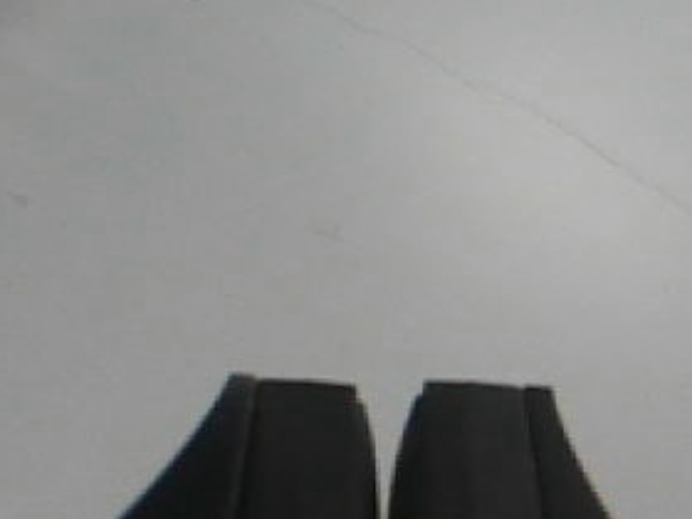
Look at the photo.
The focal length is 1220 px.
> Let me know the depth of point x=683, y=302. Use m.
1.225
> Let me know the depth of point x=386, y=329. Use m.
1.158
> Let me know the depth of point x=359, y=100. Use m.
1.264
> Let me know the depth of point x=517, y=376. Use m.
1.140
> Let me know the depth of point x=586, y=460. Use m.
1.137
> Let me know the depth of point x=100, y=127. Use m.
1.206
